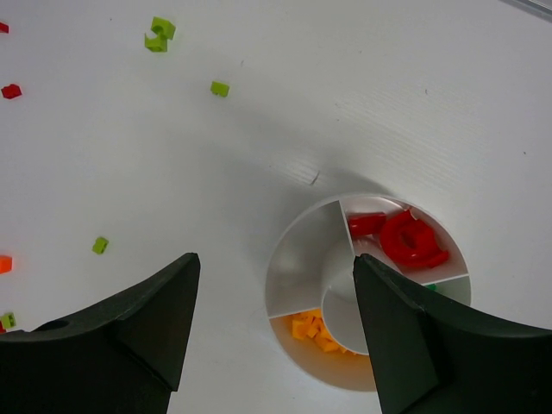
Teleop check — nudging the hand 0.2 m forward, would it still be short of the small red plastic brick at (14,90)? Write 1 for yes and 0 for no. 1
Horizontal alignment with the small red plastic brick at (14,90) requires moving which way, left or right? left
